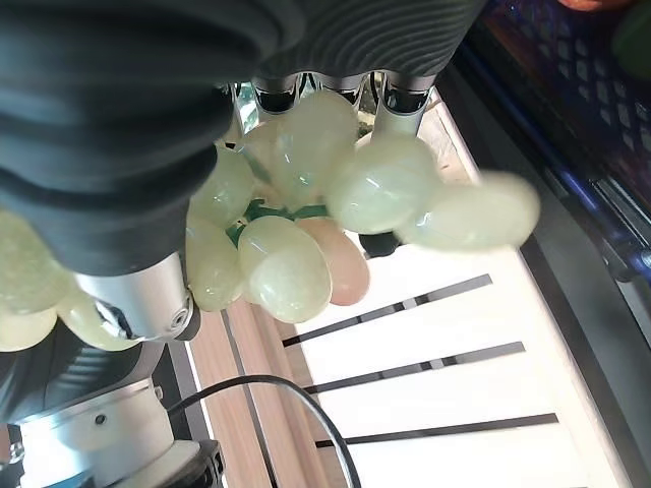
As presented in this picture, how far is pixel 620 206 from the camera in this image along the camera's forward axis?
0.843ft

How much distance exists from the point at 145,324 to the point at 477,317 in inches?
13.34

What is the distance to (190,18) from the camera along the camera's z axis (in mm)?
33

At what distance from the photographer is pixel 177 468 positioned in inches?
6.97

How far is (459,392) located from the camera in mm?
356

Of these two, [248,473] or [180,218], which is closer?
[180,218]

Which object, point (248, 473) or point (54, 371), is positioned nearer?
point (54, 371)

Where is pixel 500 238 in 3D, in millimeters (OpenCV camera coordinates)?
(64, -7, 107)

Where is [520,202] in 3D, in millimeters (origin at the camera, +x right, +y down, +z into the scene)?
(71, -19, 108)

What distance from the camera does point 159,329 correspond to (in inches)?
3.46

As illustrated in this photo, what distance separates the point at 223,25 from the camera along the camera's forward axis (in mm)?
36

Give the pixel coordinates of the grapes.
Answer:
(291, 269)

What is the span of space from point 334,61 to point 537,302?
0.809ft

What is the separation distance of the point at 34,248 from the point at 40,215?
45 millimetres

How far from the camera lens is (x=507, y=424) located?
0.332 m

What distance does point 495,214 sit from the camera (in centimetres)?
10.0

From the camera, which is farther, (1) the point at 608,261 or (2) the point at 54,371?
(1) the point at 608,261

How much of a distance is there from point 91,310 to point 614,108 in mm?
423
